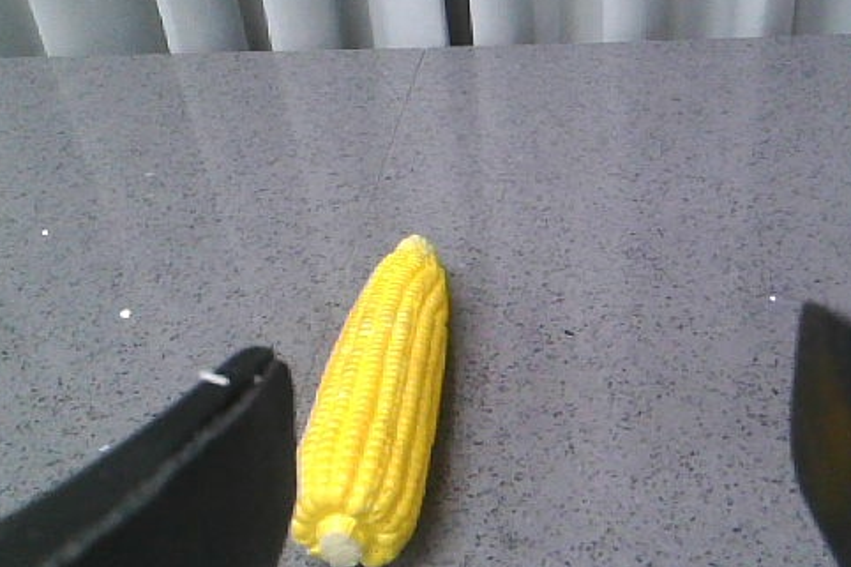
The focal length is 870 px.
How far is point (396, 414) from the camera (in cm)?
33.4
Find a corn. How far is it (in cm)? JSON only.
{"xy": [378, 401], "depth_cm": 33.6}
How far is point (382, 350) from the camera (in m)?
0.358
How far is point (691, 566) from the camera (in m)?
0.322
